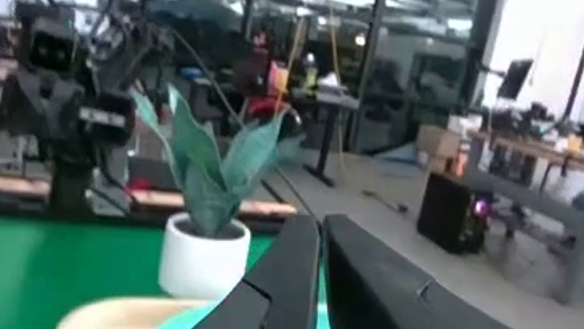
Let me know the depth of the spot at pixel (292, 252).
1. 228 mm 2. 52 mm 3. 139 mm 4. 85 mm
4

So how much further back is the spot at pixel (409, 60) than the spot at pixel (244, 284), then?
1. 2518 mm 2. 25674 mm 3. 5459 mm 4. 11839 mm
3

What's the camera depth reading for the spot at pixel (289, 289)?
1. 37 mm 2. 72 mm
2

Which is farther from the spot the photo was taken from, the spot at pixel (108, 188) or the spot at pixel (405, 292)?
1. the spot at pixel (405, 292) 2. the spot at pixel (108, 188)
2

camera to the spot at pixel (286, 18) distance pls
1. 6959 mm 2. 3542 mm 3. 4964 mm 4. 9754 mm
3

